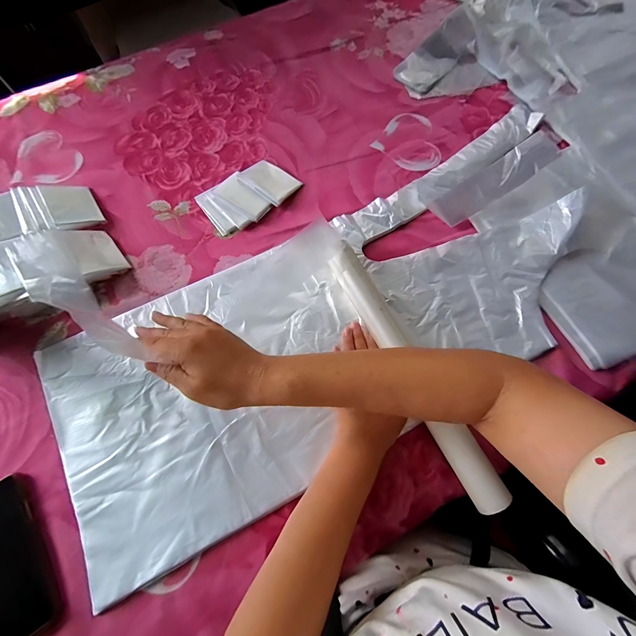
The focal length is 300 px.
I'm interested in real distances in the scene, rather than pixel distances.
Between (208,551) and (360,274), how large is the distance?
36.7 cm

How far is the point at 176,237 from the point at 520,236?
1.685 feet

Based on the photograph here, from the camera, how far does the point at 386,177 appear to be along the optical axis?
49.7cm

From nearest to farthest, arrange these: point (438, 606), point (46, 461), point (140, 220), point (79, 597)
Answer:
point (438, 606) → point (79, 597) → point (46, 461) → point (140, 220)

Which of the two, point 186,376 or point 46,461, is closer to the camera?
point 186,376

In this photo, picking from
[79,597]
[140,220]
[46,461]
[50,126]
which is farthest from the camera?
[50,126]

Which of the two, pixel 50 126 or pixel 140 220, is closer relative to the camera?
pixel 140 220

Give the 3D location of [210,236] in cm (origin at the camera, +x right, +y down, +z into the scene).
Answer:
(-16.5, -12.6, 46.3)

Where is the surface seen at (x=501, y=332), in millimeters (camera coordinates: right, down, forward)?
(248, 19, 406)

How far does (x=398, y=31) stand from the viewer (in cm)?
61.0

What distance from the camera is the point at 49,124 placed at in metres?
0.53

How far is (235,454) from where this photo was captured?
1.196 feet

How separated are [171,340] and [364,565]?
33.5cm

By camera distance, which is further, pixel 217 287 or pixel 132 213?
pixel 132 213

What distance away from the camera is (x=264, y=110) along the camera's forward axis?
548mm

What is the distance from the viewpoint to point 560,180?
1.563ft

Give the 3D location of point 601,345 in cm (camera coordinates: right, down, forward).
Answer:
(37.0, 3.5, 39.3)

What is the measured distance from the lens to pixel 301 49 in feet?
1.92

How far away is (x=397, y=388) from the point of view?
0.25 meters

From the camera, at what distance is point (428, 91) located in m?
0.55

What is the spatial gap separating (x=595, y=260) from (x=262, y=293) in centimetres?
47.2

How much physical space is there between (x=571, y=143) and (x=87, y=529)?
2.879ft

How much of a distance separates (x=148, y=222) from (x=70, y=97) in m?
0.33
